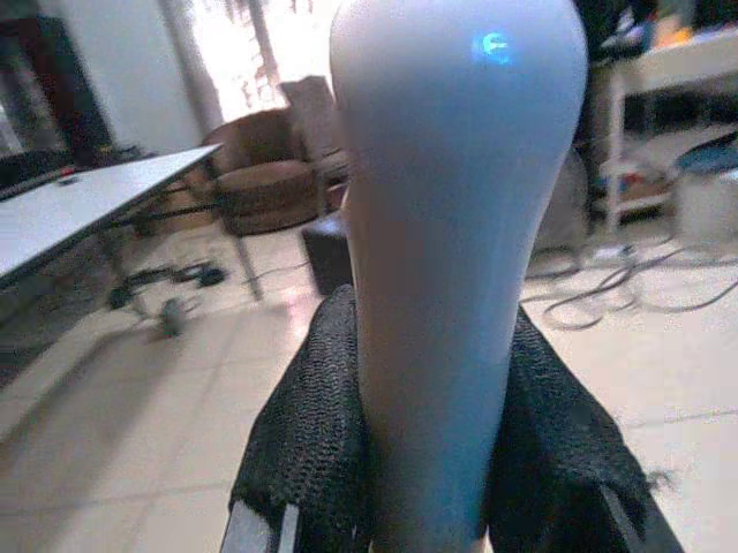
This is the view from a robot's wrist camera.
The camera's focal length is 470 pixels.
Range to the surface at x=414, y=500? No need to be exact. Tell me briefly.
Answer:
6cm from the camera.
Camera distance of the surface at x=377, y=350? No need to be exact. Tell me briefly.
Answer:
Depth: 6cm.
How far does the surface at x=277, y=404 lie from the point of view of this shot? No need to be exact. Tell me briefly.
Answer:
Looks like 7cm.
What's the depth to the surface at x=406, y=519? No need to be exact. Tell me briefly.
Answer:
I'd say 7cm.
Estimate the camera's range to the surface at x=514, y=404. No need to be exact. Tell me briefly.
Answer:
That's 7cm.
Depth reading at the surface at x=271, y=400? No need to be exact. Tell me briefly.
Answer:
It's roughly 7cm from the lens.
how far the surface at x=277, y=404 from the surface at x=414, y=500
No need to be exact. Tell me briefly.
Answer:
About 2cm, straight-line.
